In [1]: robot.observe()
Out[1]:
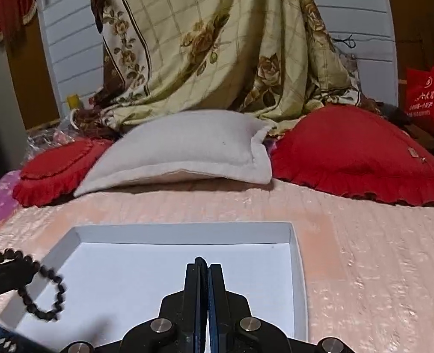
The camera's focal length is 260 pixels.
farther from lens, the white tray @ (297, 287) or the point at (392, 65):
point at (392, 65)
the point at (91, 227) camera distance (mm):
377
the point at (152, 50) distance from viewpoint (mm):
1020
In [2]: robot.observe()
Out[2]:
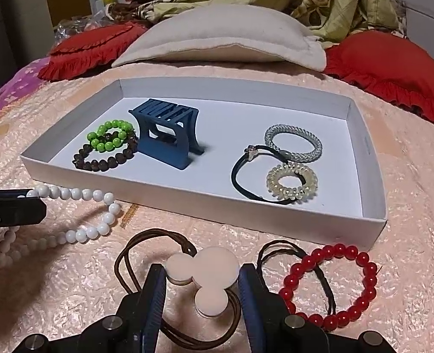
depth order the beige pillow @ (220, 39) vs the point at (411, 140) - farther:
beige pillow @ (220, 39)
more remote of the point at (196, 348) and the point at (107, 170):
point at (107, 170)
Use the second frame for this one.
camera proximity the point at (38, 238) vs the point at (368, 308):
point at (368, 308)
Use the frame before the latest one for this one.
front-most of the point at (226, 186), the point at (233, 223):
point at (233, 223)
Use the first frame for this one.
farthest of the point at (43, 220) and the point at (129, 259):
point at (43, 220)
